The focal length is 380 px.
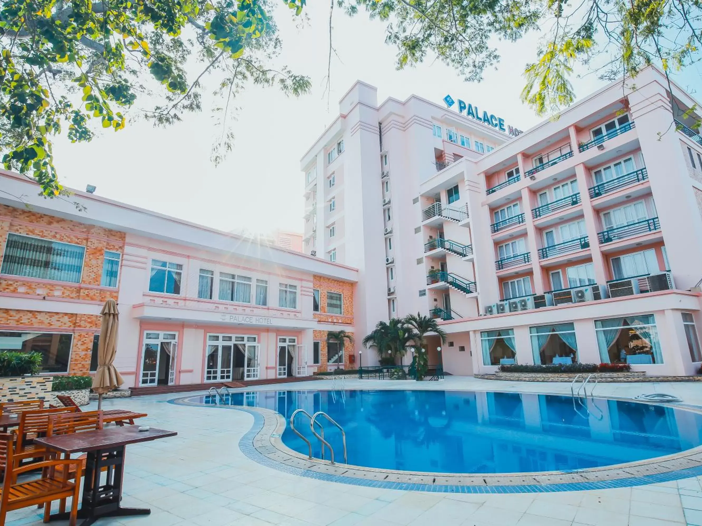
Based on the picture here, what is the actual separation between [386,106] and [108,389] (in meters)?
27.7

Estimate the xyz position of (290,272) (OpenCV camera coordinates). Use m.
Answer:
(-3.67, 0.60, 23.21)

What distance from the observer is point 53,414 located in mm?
4156

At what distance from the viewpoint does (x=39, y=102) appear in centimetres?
453

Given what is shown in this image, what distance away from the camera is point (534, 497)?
12.5 feet

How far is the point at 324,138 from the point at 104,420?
101 ft

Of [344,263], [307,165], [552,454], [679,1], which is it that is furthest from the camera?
[307,165]

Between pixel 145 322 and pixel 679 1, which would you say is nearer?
pixel 679 1

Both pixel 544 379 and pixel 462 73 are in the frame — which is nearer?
pixel 462 73

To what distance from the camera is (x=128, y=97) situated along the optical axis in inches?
216

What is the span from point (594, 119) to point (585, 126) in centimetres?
55

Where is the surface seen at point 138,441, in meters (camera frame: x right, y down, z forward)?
(-1.96, 1.64, 3.53)

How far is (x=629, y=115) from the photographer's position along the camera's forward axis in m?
18.0

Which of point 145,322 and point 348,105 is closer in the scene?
point 145,322

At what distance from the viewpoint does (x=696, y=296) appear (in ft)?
48.1

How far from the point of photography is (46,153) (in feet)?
17.6

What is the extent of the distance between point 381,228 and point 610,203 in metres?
13.8

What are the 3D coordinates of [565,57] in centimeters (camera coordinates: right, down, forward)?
(294, -281, 521)

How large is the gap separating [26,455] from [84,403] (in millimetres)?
10312

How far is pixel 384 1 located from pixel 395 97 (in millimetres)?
24842

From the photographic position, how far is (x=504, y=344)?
19702mm

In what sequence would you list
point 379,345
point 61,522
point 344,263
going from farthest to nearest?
point 344,263, point 379,345, point 61,522

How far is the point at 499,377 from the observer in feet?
58.9
